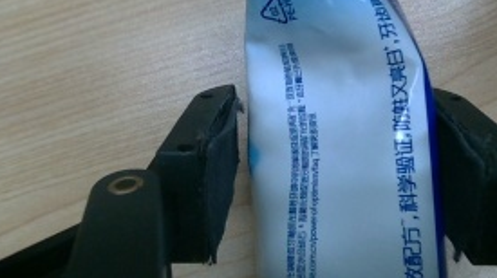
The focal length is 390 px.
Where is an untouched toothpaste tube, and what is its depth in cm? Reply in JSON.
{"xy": [338, 89], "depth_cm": 9.0}
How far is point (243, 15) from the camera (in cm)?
12.8
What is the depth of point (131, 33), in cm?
13.2
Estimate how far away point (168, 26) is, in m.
0.131
